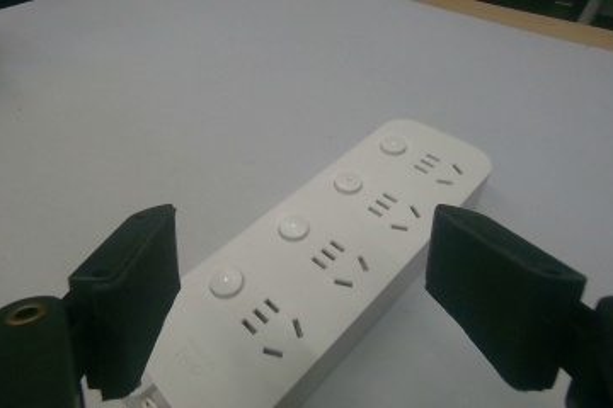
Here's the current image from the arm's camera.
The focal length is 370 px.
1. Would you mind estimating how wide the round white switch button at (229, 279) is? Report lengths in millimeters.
roughly 14 mm
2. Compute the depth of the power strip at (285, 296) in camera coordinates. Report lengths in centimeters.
It's roughly 15.7 cm from the lens.
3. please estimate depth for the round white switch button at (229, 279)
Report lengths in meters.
Its depth is about 0.162 m.
